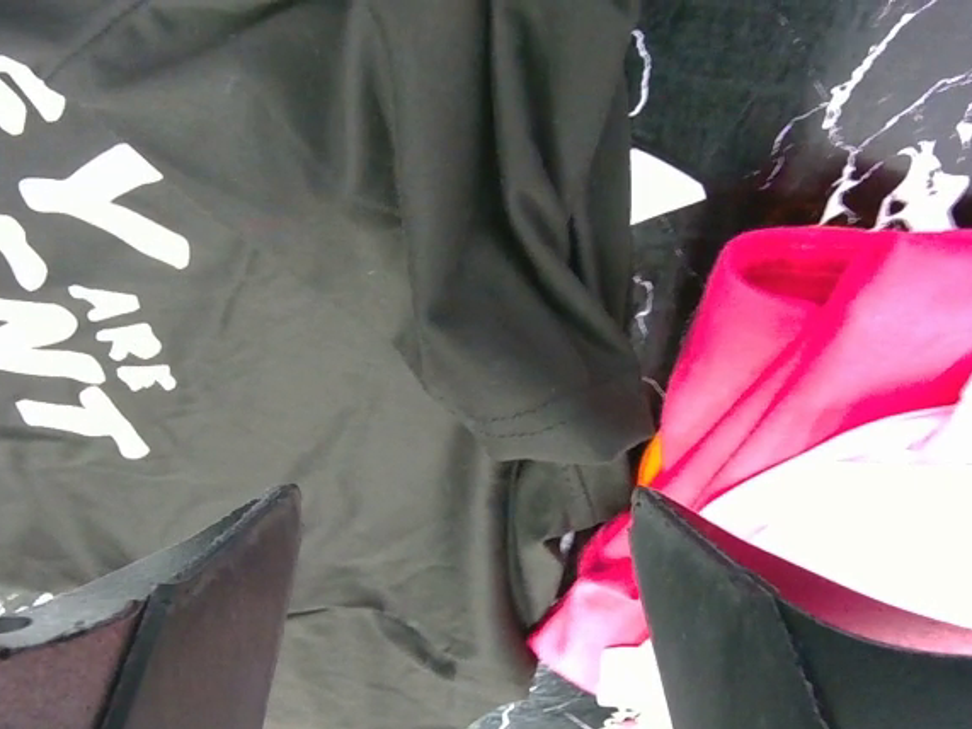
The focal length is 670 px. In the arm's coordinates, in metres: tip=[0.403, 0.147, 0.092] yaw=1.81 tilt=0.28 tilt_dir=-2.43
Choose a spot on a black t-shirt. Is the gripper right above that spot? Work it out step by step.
Black t-shirt: at (297, 154)
Going straight down, the gripper lands at: (475, 426)
Offset right in the picture ~ -0.050 m
Offset up in the picture ~ 0.058 m
Picture right, in the arm's axes = (cos(yaw), sin(yaw)) = (cos(1.81), sin(1.81)) = (-0.237, 0.972)
Picture up, in the arm's axes = (-sin(yaw), cos(yaw)) = (-0.972, -0.237)
Move = offset right * picture right + offset up * picture up = -0.050 * (-0.237, 0.972) + 0.058 * (-0.972, -0.237) = (-0.045, -0.062) m
Goal = tip + move = (0.403, 0.147) + (-0.045, -0.062) = (0.358, 0.085) m
Distance to move = sqrt((-0.045)**2 + (-0.062)**2) = 0.077 m
Lined up (within 0.02 m)? 0.077 >= 0.02, so no
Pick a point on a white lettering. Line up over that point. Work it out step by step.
White lettering: at (12, 348)
Going straight down, the gripper lands at: (475, 426)
Offset right in the picture ~ -0.181 m
Offset up in the picture ~ -0.019 m (measured in the arm's xy plane; from this camera angle, the point appears above the landing spot)
Picture right, in the arm's axes = (cos(yaw), sin(yaw)) = (cos(1.81), sin(1.81)) = (-0.237, 0.972)
Picture up, in the arm's axes = (-sin(yaw), cos(yaw)) = (-0.972, -0.237)
Move = offset right * picture right + offset up * picture up = -0.181 * (-0.237, 0.972) + (-0.019) * (-0.972, -0.237) = (0.061, -0.171) m
Goal = tip + move = (0.403, 0.147) + (0.061, -0.171) = (0.464, -0.024) m
Distance to move = sqrt(0.061**2 + (-0.171)**2) = 0.182 m
Lined up before moving (within 0.02 m)? 0.182 >= 0.02, so no
